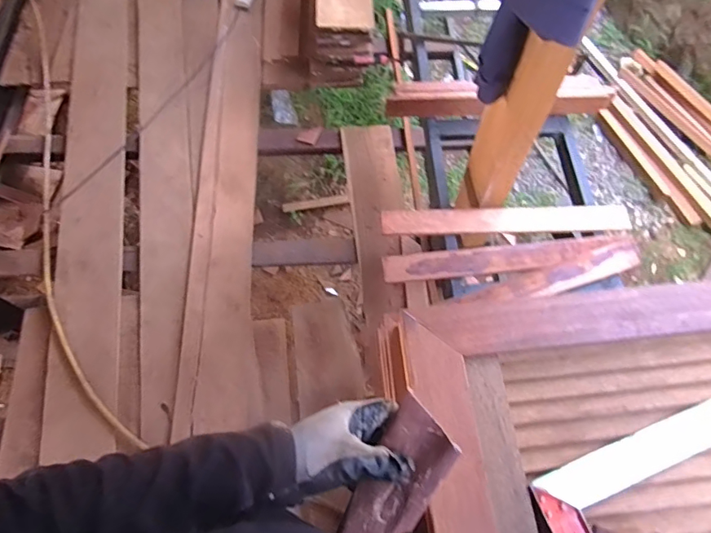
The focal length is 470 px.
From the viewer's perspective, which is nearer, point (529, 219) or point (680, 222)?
point (529, 219)

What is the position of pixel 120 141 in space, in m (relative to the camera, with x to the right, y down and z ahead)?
(-0.820, -0.437, 1.662)

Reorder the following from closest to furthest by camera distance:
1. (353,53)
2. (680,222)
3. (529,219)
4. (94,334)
(529,219) → (94,334) → (353,53) → (680,222)

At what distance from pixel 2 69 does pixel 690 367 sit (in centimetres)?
234.4

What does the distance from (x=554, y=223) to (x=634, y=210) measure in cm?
164.2

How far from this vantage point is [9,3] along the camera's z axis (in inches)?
70.75

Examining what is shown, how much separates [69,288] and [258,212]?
3.834 ft

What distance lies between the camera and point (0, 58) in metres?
1.802

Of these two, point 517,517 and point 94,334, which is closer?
point 517,517

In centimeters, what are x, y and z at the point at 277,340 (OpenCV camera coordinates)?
(-23.4, 22.3, 142.2)

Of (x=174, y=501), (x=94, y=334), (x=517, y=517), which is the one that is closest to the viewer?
(x=174, y=501)

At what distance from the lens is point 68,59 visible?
1.840m

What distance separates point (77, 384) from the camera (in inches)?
53.26

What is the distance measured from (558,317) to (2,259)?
1.660 meters

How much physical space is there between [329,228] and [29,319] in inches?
53.47

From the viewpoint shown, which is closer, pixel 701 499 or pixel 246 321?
pixel 701 499

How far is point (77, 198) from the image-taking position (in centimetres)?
159.3

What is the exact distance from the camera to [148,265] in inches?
59.28

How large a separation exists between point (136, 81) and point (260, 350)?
3.788 feet

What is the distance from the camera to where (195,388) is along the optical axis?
4.412 feet

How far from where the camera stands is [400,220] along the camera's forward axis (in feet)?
3.671

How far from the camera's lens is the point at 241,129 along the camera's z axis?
1710 millimetres

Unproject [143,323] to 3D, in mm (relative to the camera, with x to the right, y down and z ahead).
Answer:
(-632, 170, 1422)
